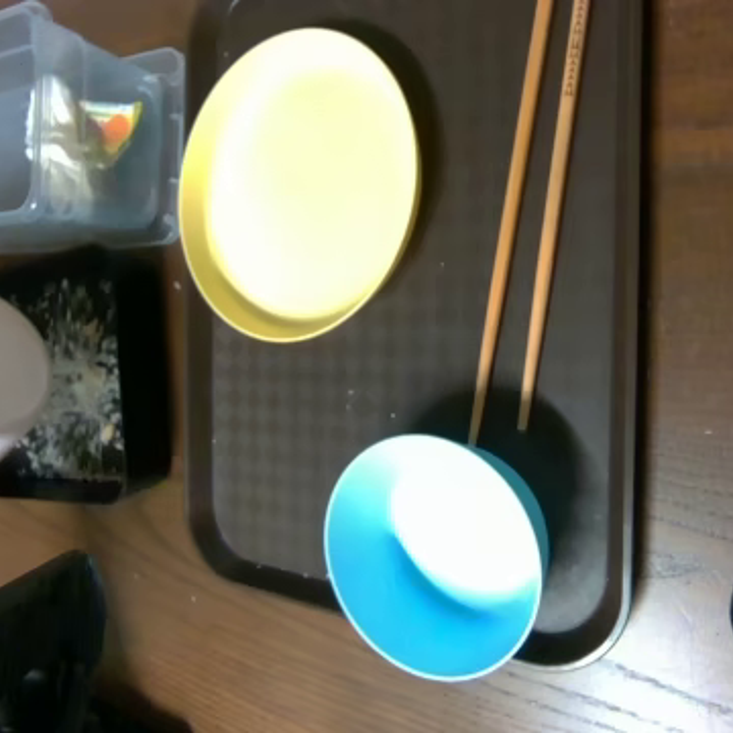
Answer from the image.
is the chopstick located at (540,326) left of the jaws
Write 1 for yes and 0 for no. 0
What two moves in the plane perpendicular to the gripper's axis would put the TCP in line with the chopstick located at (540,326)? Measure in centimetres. Right by 6.6 cm / down by 4.9 cm.
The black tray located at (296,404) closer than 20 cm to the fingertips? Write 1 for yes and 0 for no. 0
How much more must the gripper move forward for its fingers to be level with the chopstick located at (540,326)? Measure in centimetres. 23.7 cm.
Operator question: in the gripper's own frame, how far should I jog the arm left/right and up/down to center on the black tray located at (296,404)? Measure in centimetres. Left by 7.1 cm / down by 12.5 cm.
